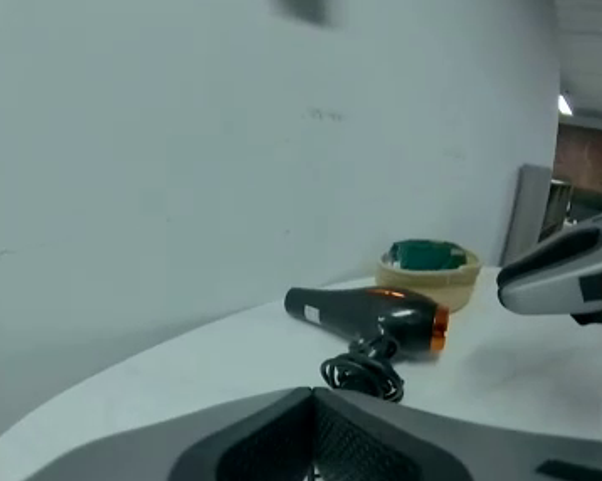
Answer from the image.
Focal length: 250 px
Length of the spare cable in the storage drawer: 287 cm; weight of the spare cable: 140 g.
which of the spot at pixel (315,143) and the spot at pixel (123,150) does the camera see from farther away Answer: The spot at pixel (315,143)
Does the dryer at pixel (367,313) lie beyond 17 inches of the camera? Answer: No
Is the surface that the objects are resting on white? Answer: Yes, the objects are resting on a white surface.
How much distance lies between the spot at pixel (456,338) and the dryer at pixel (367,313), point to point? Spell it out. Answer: Seven inches
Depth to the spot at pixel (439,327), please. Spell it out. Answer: Eleven inches
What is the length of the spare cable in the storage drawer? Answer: The spare cable in the storage drawer is 287 cm long.
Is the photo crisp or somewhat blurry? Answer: The photo is somewhat blurry, with soft edges and little fine detail.
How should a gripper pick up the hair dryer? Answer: Grip its body, avoiding the cord.
